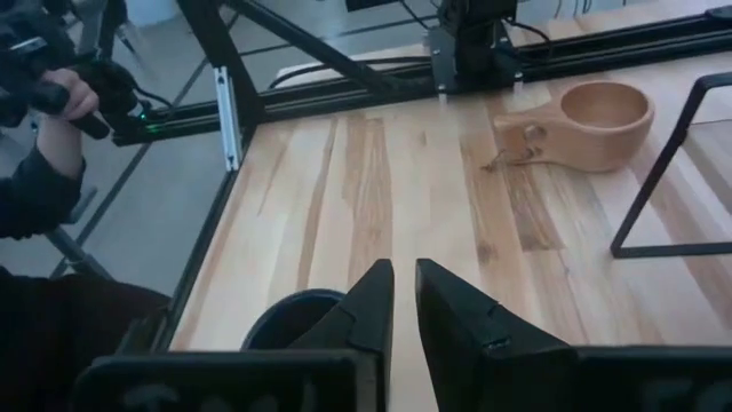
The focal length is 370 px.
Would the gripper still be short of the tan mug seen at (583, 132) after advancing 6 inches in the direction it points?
yes
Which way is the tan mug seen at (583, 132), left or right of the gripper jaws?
right
